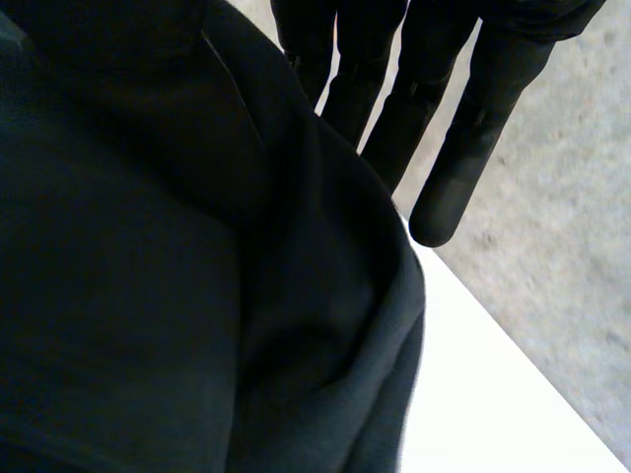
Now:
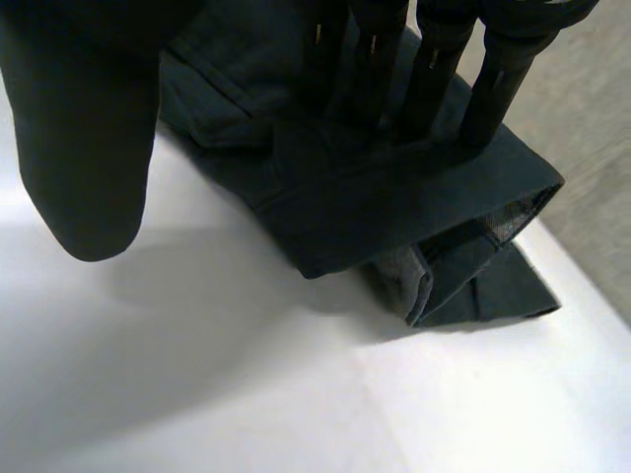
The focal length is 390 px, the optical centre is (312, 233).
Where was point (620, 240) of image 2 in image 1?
hidden
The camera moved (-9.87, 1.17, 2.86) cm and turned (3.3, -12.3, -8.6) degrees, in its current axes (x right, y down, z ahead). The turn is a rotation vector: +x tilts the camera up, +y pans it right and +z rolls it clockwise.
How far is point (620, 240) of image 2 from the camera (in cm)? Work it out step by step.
In image 1: hidden, so can't triangulate
Depth: about 54.6 cm
